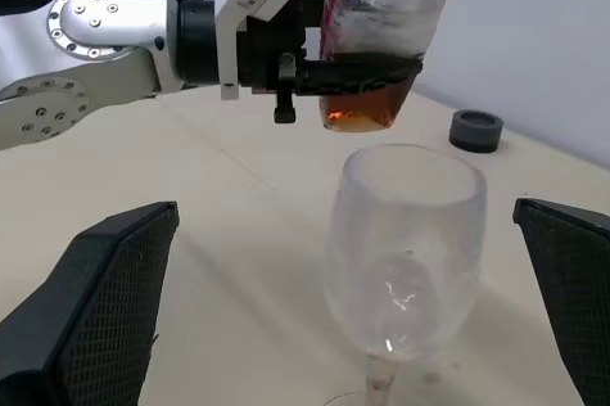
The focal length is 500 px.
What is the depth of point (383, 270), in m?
0.205
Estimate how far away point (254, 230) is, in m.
0.449
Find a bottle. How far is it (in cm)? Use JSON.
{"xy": [380, 17], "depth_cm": 25.1}
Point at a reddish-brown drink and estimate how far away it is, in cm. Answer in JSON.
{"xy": [361, 105], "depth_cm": 30.6}
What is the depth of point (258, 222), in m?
0.460
